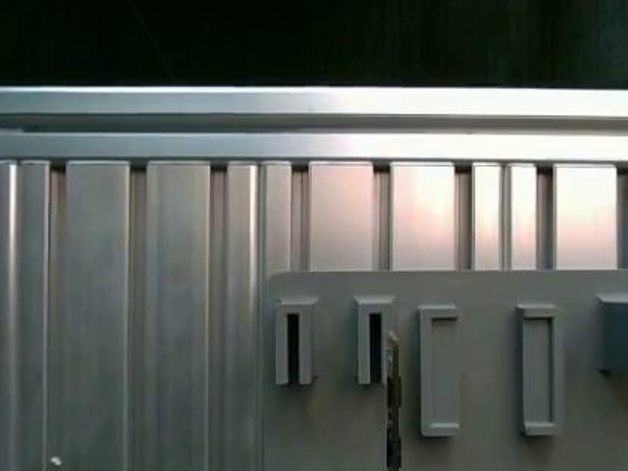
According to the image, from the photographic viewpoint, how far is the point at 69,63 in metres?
1.170

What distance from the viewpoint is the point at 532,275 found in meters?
0.275

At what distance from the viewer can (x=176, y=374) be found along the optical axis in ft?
0.942

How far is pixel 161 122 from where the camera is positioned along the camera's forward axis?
302 mm

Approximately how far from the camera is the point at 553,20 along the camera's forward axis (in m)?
1.117

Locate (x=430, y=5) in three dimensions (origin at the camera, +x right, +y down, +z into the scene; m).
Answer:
(0.221, -0.430, 1.135)

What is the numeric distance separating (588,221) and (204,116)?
19.4cm

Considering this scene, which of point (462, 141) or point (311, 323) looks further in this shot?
point (462, 141)

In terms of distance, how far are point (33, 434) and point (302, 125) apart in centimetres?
19.9

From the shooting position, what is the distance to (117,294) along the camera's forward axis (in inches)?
11.53

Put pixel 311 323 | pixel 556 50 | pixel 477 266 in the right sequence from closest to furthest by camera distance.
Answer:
1. pixel 311 323
2. pixel 477 266
3. pixel 556 50

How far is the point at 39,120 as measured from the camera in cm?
30.6

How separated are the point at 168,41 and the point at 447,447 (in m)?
1.057

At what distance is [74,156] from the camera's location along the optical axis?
0.301m

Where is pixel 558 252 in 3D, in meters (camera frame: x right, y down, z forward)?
(0.118, 0.008, 0.281)

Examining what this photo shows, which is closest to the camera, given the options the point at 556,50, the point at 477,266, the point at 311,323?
the point at 311,323

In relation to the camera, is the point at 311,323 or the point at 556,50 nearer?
the point at 311,323

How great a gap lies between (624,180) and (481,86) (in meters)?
0.878

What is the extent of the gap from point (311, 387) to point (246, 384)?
1.25 inches

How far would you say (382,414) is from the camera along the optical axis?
0.899ft

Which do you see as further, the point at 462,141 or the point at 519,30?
the point at 519,30

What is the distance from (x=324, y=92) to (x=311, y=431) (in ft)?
0.535

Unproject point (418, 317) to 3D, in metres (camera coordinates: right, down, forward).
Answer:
(0.049, 0.038, 0.275)
